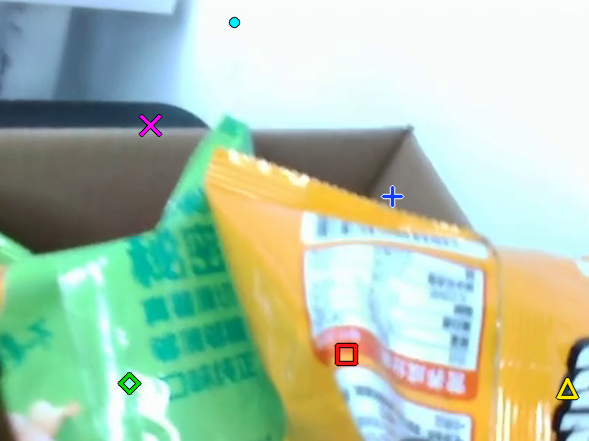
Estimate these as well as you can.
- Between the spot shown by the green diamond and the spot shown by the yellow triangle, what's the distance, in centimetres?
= 11.6
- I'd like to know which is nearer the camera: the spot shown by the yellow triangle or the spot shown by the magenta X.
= spot shown by the yellow triangle
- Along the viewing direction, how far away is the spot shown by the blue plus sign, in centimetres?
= 41.3
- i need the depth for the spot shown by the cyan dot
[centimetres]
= 52.4
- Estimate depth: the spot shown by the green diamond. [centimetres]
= 23.3
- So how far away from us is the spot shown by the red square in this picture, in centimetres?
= 18.3
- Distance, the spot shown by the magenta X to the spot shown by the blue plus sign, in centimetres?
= 20.7
